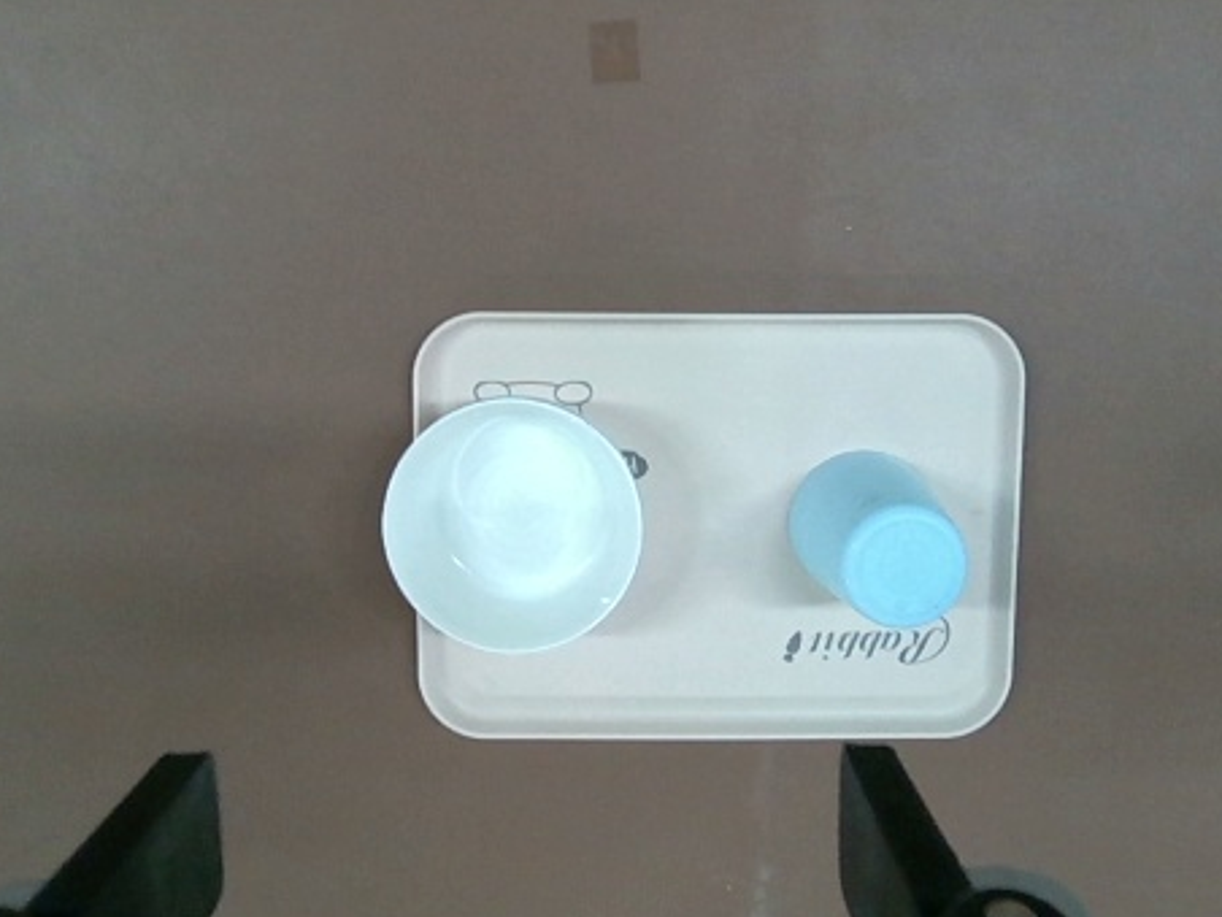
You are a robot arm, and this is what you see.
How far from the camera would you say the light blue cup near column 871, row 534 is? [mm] I'd estimate 451 mm.
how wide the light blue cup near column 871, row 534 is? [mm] Maybe 62 mm.
